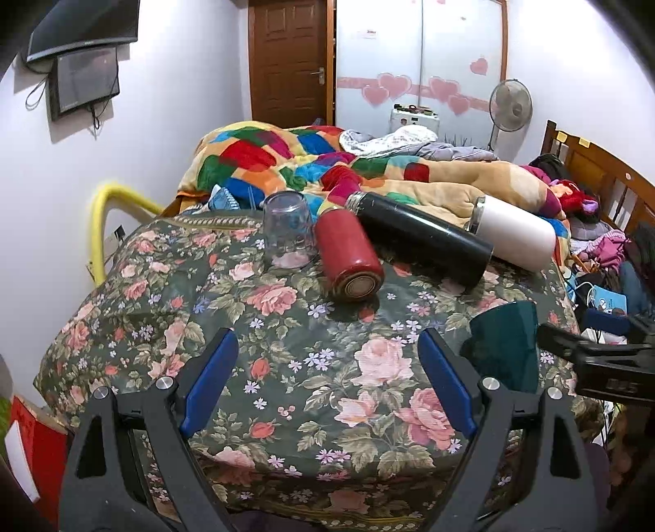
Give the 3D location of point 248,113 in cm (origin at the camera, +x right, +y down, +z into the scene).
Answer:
(-88.7, -167.4, 234.7)

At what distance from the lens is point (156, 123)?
3.577ft

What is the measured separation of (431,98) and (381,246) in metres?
2.017

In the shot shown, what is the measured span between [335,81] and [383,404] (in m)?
2.157

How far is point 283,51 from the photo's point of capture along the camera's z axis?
187.1 centimetres

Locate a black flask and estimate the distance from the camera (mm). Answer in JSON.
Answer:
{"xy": [418, 242], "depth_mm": 290}

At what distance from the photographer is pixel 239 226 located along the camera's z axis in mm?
527

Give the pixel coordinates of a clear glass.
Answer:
[287,235]

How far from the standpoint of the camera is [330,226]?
0.945 ft

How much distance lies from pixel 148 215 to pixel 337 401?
1.502 meters

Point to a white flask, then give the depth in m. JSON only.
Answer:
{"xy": [512, 233], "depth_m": 0.274}

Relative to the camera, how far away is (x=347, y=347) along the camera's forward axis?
235 mm

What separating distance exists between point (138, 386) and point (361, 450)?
0.927 ft

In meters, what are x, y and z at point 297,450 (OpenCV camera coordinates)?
(-0.025, 0.152, 0.163)

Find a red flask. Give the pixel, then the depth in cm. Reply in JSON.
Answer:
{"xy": [348, 258], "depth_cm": 24.9}

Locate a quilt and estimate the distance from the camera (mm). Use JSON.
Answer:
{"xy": [287, 160], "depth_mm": 774}

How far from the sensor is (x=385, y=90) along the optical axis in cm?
164.7

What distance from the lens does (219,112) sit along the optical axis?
1.825 meters

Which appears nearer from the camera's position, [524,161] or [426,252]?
[426,252]

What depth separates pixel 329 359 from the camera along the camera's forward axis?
0.744 ft

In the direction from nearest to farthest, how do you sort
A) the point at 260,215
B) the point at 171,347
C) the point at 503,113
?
the point at 171,347, the point at 260,215, the point at 503,113

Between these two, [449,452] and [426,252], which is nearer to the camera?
[449,452]
